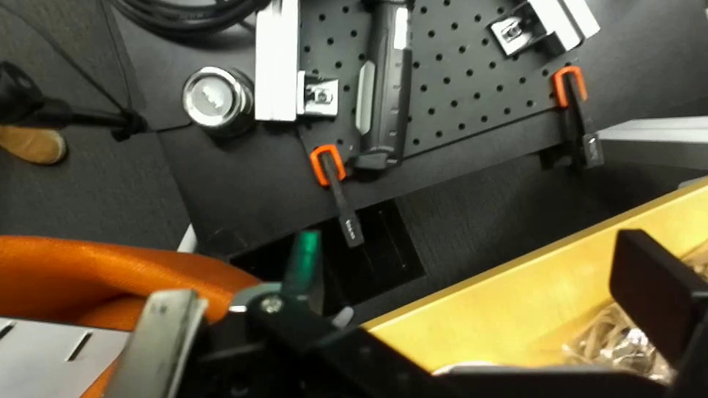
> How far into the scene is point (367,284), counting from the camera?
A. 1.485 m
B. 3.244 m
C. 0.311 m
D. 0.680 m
A.
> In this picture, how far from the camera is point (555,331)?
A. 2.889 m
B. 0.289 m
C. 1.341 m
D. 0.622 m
D.
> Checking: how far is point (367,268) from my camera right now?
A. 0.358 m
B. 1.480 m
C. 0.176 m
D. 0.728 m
B.
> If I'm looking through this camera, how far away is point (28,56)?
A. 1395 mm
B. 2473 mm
A.
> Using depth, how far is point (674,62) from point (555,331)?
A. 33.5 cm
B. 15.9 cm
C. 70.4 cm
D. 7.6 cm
A.
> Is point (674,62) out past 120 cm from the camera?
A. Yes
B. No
B.
